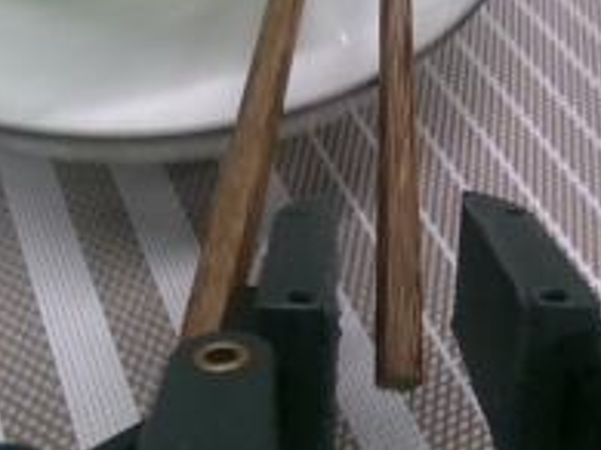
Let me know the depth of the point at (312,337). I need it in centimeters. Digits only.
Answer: 7.5
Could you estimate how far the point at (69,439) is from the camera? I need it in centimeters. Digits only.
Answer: 12.1
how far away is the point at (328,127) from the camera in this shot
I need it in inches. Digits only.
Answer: 6.4
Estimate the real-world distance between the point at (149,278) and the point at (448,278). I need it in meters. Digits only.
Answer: 0.062
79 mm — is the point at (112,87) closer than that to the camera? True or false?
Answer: false
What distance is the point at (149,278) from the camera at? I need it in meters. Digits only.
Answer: 0.139
